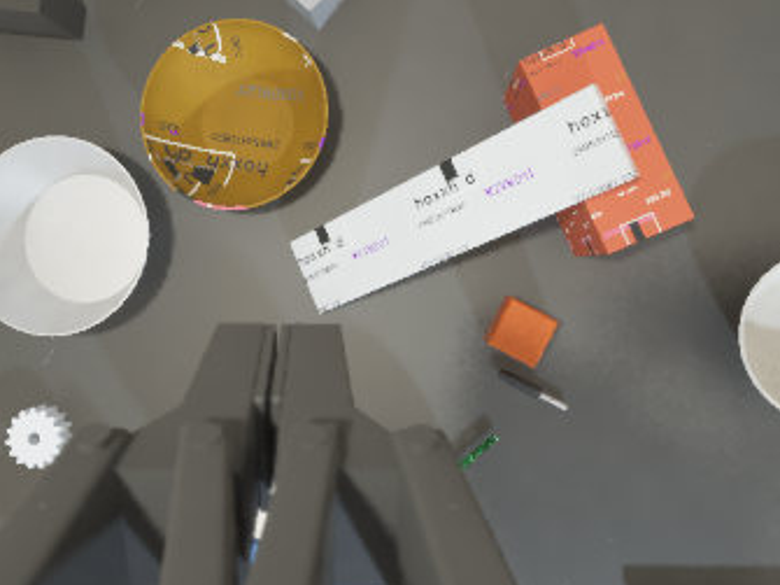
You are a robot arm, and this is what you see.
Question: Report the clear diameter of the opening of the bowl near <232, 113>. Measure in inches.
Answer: 4.4

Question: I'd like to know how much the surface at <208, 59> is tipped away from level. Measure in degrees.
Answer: 48

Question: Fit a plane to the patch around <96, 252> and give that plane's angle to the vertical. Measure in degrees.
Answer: 90

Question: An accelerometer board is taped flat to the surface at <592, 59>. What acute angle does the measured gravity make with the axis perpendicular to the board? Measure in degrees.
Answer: 0

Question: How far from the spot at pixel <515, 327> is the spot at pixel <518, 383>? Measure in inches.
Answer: 1.7

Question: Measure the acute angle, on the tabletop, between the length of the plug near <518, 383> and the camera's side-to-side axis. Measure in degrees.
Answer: 27

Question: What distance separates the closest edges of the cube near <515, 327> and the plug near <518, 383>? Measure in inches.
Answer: 0.4

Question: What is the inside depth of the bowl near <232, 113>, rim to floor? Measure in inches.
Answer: 1.3

